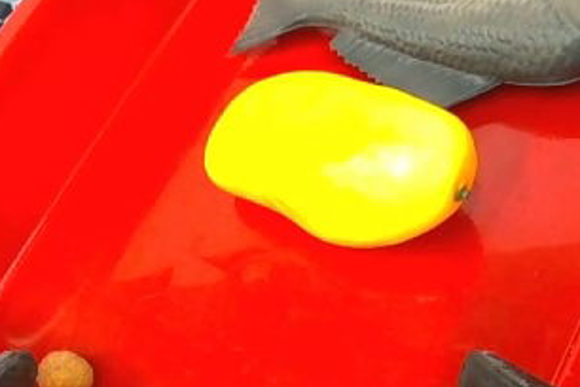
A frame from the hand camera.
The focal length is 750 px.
Operator: Width of the fruit @ column 366, row 164 greater than 29 millimeters? (yes/no)
Robot: yes
Operator: depth from camera for the small brown ball @ column 63, row 376
Robot: 319 millimeters
Operator: Give the depth of the fruit @ column 366, row 164 relative to the camera.
Robot: 276 millimeters
